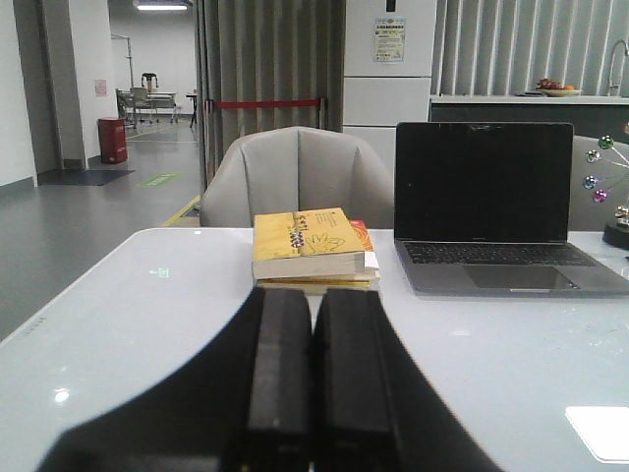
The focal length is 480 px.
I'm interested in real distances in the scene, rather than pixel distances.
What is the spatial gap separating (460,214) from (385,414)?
0.790 m

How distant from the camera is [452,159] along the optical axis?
0.814m

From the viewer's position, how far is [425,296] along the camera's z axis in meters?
0.639

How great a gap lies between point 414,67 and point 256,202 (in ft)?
7.254

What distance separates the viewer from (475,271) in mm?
696

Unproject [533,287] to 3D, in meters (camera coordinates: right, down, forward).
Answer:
(0.290, 0.098, 0.646)

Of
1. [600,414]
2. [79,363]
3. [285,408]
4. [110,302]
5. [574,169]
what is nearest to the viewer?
[285,408]

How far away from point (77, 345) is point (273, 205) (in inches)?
26.92

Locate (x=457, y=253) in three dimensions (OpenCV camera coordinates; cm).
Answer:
(22.7, 6.2, 77.1)

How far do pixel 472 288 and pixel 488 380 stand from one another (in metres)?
0.190

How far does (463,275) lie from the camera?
2.232ft

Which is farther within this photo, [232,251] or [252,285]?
[232,251]

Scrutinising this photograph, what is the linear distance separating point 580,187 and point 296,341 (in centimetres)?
107.0

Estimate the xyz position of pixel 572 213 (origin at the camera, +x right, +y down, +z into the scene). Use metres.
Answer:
(0.552, -0.001, 1.043)

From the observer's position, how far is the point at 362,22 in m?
2.987

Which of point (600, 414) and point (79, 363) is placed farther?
point (79, 363)

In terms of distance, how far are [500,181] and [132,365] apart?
0.632m

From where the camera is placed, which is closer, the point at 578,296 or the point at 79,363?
the point at 79,363

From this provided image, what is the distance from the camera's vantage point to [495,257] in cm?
75.3

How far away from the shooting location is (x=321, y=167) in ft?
3.921

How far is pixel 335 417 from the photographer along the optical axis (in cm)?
7.3

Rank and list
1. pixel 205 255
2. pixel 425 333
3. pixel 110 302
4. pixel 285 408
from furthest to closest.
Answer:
pixel 205 255 → pixel 110 302 → pixel 425 333 → pixel 285 408

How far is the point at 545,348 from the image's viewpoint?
1.704 feet
